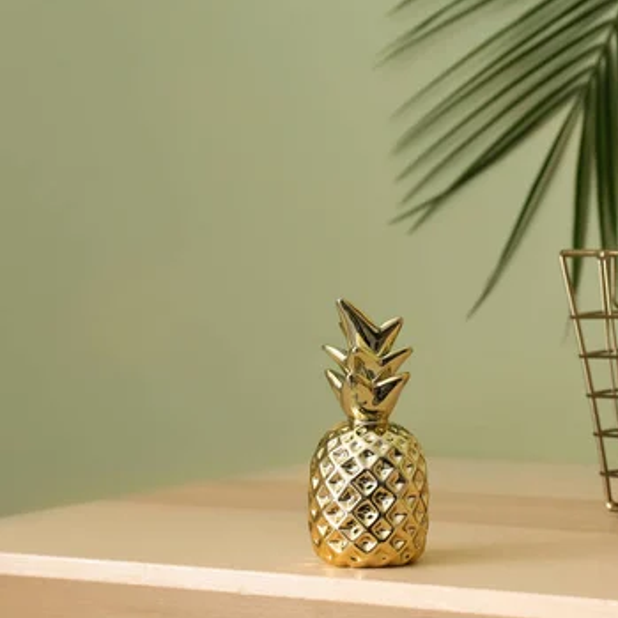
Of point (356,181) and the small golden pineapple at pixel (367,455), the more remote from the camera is point (356,181).
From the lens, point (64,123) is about 1.67 meters away.
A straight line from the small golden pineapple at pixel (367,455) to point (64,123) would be 0.71 meters long.
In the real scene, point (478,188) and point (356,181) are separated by 0.10 meters, point to point.
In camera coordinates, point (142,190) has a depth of 1.63 meters.
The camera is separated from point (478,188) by 1.49 meters.
